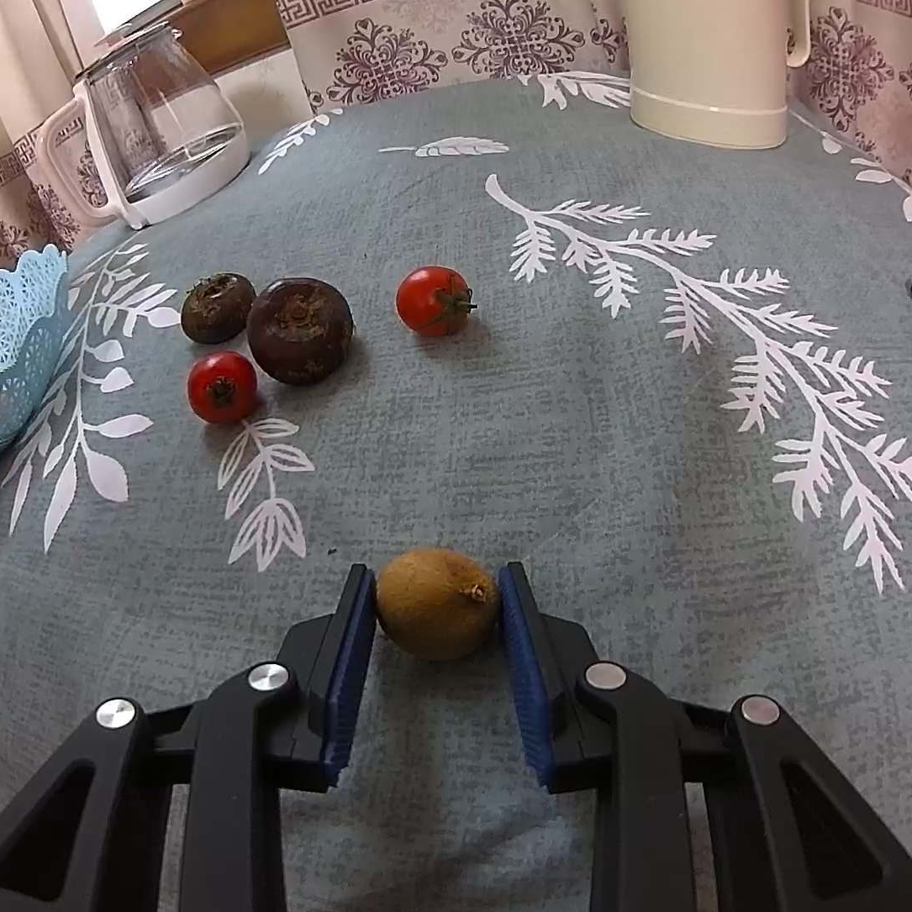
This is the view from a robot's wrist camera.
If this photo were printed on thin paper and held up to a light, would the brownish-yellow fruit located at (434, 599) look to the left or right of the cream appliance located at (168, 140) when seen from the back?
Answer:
left
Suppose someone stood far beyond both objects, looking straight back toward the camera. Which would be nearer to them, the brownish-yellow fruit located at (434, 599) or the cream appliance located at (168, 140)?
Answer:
the cream appliance
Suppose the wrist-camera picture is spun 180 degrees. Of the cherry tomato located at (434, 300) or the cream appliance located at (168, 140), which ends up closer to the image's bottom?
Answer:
the cream appliance
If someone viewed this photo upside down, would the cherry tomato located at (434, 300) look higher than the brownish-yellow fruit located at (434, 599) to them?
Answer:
no
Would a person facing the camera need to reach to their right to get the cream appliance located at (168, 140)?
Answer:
yes
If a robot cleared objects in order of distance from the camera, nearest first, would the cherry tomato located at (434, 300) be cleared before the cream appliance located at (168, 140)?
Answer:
yes
